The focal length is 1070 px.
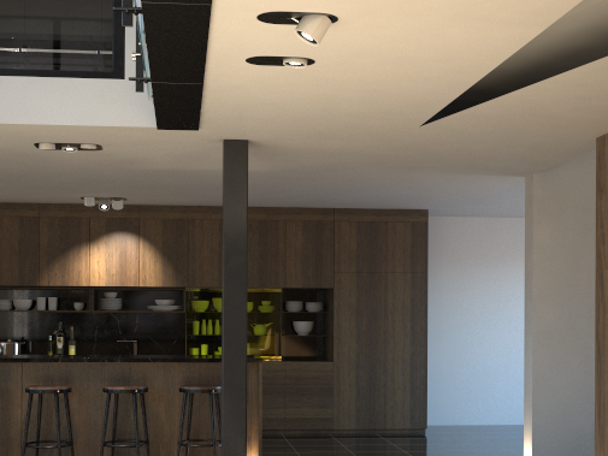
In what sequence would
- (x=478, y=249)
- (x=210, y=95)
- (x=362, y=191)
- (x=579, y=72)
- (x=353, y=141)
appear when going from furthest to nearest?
(x=478, y=249)
(x=362, y=191)
(x=353, y=141)
(x=210, y=95)
(x=579, y=72)

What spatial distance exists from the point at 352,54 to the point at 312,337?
8482 millimetres

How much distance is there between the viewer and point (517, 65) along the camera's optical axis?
6831mm

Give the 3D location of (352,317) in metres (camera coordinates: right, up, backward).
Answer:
(0.57, -1.06, -12.69)

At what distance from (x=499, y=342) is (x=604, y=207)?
6577mm

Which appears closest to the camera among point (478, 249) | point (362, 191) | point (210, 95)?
point (210, 95)

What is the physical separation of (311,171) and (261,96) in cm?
327

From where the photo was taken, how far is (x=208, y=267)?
12.5m

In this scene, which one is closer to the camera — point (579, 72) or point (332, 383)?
point (579, 72)

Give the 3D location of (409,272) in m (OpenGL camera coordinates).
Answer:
(1.27, -0.54, -12.82)

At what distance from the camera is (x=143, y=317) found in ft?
43.3

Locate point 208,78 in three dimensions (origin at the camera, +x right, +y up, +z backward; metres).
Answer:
(-0.51, 0.79, -5.78)

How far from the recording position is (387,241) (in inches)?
504

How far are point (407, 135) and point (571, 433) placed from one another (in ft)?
11.5

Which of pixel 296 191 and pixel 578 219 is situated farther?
pixel 296 191

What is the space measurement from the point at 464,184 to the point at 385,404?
11.3ft

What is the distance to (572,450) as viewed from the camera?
9.39 m

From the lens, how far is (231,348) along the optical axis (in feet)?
25.1

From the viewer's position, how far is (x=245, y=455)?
24.9ft

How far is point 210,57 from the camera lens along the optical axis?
5.29 metres

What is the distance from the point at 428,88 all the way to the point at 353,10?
160 centimetres

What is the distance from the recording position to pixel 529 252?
964 cm
